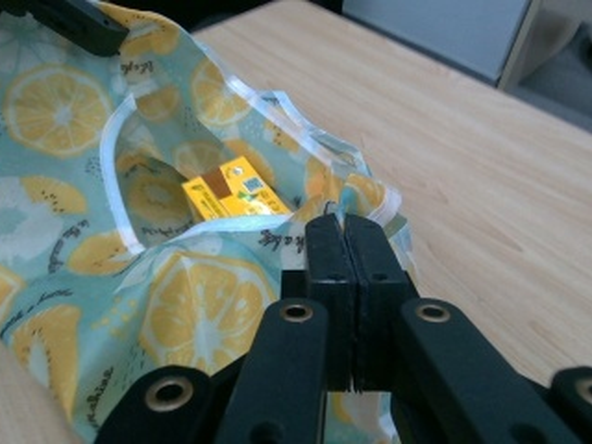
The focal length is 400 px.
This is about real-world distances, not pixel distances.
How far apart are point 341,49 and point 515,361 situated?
0.416m

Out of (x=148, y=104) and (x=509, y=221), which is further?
(x=509, y=221)

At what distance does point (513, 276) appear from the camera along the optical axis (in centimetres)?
30.2

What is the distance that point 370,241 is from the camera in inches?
3.87

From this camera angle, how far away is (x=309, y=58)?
19.91 inches

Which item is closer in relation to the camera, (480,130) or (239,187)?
(239,187)

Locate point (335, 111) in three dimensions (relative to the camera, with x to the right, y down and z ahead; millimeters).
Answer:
(43, -119, 434)

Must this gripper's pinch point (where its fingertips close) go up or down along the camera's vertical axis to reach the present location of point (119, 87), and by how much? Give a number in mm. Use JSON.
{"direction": "up", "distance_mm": 82}

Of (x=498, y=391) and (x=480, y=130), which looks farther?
(x=480, y=130)

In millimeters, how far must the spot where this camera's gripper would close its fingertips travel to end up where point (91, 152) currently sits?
165

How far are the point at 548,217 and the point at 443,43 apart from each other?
1.334 meters

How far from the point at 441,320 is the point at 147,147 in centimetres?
21.6

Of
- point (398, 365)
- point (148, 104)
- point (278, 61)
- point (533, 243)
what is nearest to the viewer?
point (398, 365)

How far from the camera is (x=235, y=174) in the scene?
223 mm

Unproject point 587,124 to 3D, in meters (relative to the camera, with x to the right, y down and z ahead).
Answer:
(0.973, -0.324, 1.310)

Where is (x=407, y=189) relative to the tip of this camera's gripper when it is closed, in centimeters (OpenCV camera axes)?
(9.0, -3.6, 24.9)

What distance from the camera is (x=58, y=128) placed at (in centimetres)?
21.5

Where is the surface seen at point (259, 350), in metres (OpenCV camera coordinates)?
(-0.005, 0.020, 0.062)

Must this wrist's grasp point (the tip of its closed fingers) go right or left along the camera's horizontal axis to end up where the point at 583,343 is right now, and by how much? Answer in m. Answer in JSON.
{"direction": "right", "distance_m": 0.185}

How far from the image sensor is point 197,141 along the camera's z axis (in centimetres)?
24.7

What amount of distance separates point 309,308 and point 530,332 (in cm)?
26.4

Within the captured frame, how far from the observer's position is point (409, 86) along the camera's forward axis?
0.463m

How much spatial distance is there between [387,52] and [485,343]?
1.691 ft

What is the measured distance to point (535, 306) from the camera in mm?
286

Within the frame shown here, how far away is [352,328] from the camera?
0.268 ft

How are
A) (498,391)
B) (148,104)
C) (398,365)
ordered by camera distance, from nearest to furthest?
(498,391) → (398,365) → (148,104)

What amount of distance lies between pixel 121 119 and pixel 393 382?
0.209 meters
